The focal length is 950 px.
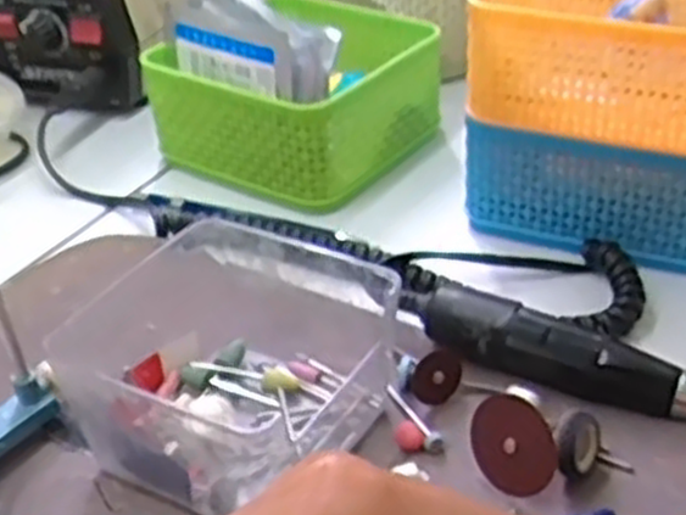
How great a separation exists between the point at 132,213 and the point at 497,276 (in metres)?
0.202

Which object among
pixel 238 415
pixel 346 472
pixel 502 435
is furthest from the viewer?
pixel 238 415

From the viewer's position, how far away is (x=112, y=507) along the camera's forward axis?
0.351m

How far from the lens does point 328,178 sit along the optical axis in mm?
501

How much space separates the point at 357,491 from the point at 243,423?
0.193 metres

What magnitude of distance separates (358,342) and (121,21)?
297 mm

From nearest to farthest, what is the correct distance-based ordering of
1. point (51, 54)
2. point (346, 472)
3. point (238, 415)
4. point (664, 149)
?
point (346, 472)
point (238, 415)
point (664, 149)
point (51, 54)

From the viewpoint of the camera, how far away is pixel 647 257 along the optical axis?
451 millimetres

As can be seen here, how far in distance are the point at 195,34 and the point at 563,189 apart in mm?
215

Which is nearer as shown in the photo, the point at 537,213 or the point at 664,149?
the point at 664,149

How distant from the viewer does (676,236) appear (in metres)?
0.438

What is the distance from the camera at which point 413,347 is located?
413 millimetres

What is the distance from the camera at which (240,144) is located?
1.680 ft

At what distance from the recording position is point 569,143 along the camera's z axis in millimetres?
432

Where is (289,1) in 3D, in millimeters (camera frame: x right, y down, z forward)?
(-33, -162, 607)

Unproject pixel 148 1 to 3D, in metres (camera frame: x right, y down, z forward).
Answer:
(-0.122, -0.161, 0.611)

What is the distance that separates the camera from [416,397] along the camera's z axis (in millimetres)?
379

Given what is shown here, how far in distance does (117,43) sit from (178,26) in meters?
0.082

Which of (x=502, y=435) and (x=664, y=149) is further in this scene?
(x=664, y=149)

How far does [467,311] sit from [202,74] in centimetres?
21.8

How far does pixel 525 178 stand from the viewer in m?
0.456

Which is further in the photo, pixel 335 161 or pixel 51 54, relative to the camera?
pixel 51 54

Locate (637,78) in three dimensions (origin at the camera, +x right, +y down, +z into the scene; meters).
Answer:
(0.126, -0.077, 0.400)
